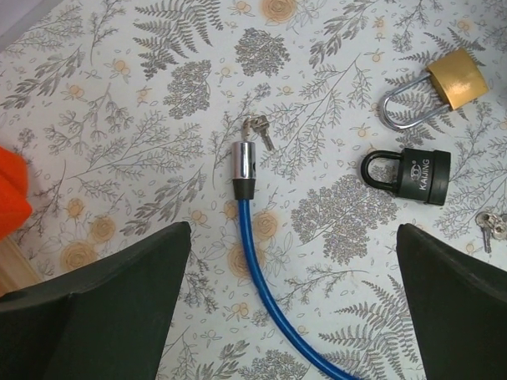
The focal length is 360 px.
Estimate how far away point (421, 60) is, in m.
0.404
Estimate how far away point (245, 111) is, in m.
0.399
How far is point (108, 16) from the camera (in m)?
0.412
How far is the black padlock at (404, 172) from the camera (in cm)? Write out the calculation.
Actual size ≈ 8.8 cm
Edge pixels: (360, 166), (448, 179)
Apparent size = √((448 - 360)² + (179 - 166)²) = 89 px
Depth = focal length × actual size / apparent size = 360 × 8.8 / 89 = 35.6 cm
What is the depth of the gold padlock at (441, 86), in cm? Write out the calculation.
Actual size ≈ 11.4 cm
Edge pixels: (382, 117), (477, 68)
Apparent size = √((477 - 382)² + (117 - 68)²) = 107 px
Depth = focal length × actual size / apparent size = 360 × 11.4 / 107 = 38.4 cm
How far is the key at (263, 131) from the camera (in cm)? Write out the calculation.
Actual size ≈ 3.9 cm
Edge pixels: (257, 118), (272, 149)
Apparent size = √((272 - 257)² + (149 - 118)²) = 34 px
Depth = focal length × actual size / apparent size = 360 × 3.9 / 34 = 41.3 cm
